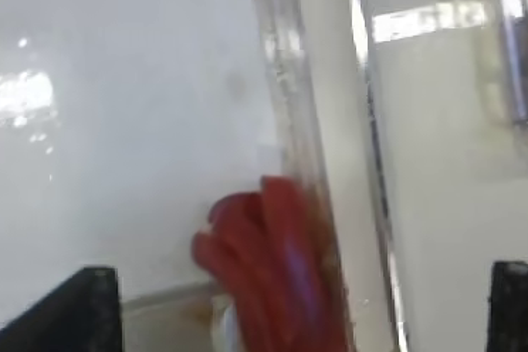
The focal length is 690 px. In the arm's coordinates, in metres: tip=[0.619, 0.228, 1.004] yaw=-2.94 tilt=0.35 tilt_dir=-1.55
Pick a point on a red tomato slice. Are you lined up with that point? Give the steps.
Red tomato slice: pixel (212, 256)
Where the gripper would land: (277, 222)
Error right in the image ≈ -0.024 m
Error up in the image ≈ -0.012 m
Image right, in the arm's axes = (cos(yaw), sin(yaw)) = (cos(-2.94), sin(-2.94)) = (-0.980, -0.200)
Image up, in the arm's axes = (-sin(yaw), cos(yaw)) = (0.200, -0.980)
Move = error right · image right + error up · image up = -0.024 · (-0.980, -0.200) + (-0.012) · (0.200, -0.980) = (0.021, 0.017) m
Target = tip + move = (0.619, 0.228) + (0.021, 0.017) = (0.640, 0.245) m
Distance to move = √(0.021² + 0.017²) = 0.027 m
Lined up (within 0.02 m)? 0.027 ≥ 0.02, so no
